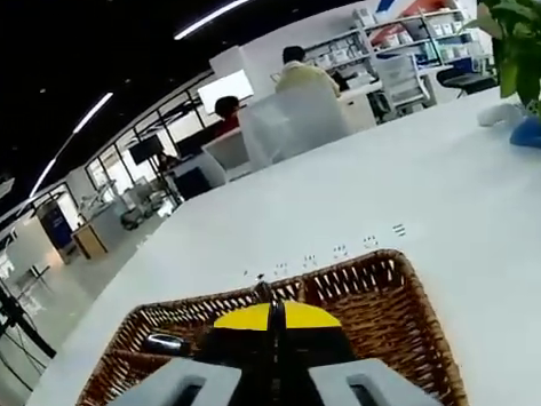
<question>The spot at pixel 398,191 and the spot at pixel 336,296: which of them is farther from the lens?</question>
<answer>spot at pixel 398,191</answer>
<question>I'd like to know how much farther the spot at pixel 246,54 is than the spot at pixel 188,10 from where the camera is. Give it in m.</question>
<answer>1.82</answer>
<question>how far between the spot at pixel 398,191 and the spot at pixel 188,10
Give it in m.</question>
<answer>3.54</answer>
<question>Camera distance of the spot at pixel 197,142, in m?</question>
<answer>4.20</answer>
